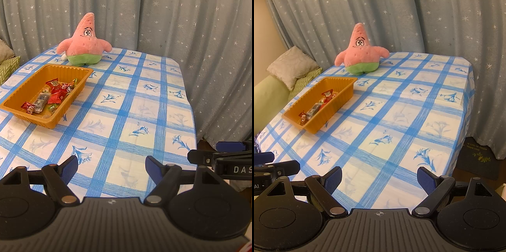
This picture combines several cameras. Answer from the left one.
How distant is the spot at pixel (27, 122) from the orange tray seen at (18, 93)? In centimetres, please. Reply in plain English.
The distance is about 10.6 cm.
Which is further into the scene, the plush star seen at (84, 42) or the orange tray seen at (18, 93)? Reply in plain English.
The plush star is deeper.
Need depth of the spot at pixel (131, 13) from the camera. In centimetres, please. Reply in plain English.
Roughly 60.4 cm.
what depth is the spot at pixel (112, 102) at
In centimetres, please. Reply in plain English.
The depth is 44.8 cm.
